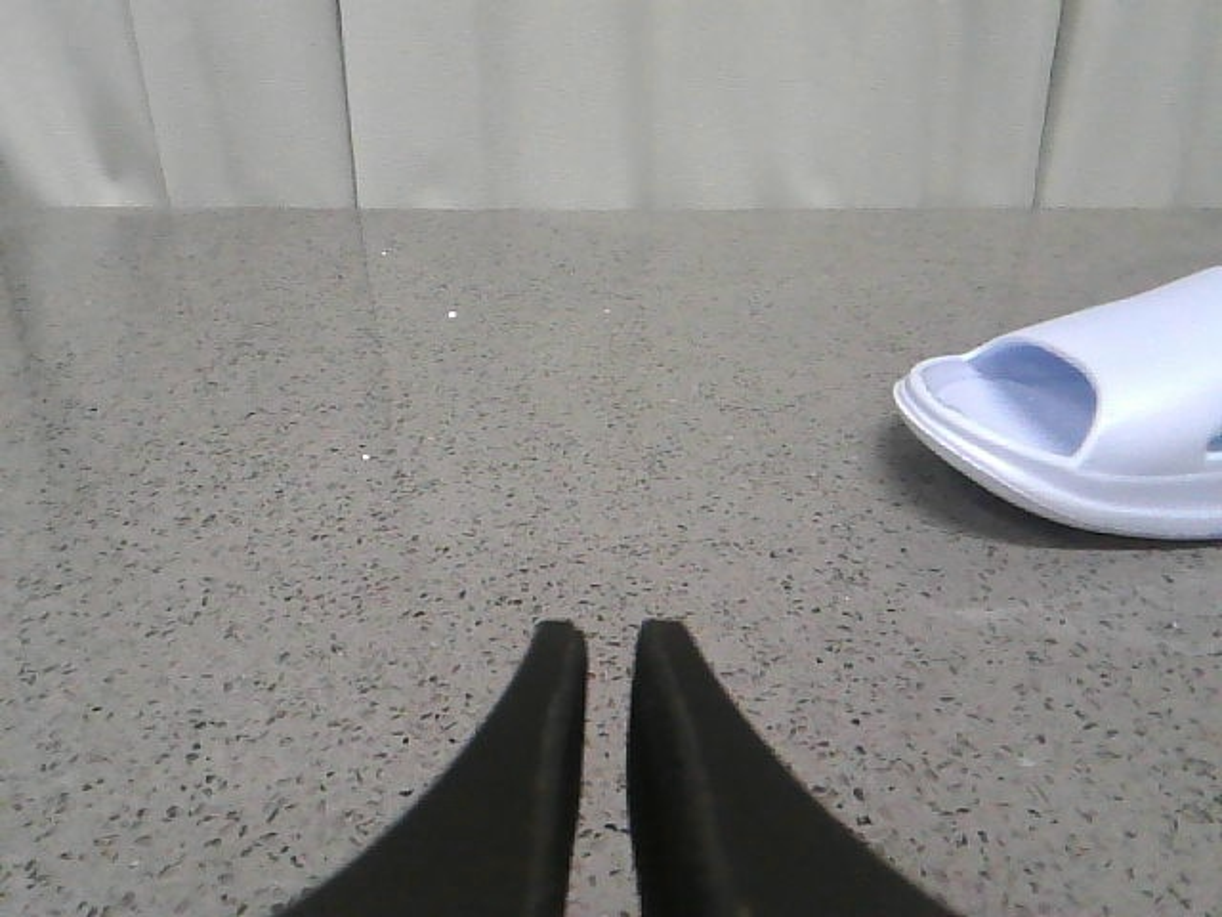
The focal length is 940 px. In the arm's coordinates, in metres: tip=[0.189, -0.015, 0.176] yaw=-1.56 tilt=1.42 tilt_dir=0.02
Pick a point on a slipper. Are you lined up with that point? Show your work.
Slipper: at (1083, 415)
Where the gripper would land if lowered straight down: below the picture
Offset right in the picture: about 0.143 m
Offset up in the picture: about 0.163 m
Picture right, in the arm's axes = (cos(yaw), sin(yaw)) = (cos(-1.56), sin(-1.56)) = (0.011, -1.000)
Picture up, in the arm's axes = (-sin(yaw), cos(yaw)) = (1.000, 0.011)
Move = offset right * picture right + offset up * picture up = 0.143 * (0.011, -1.000) + 0.163 * (1.000, 0.011) = (0.165, -0.141) m
New position = tip + move = (0.189, -0.015) + (0.165, -0.141) = (0.354, -0.156) m
Length of the move = sqrt(0.165^2 + (-0.141)^2) = 0.217 m
Lined up (within 0.02 m)? 0.217 >= 0.02, so no
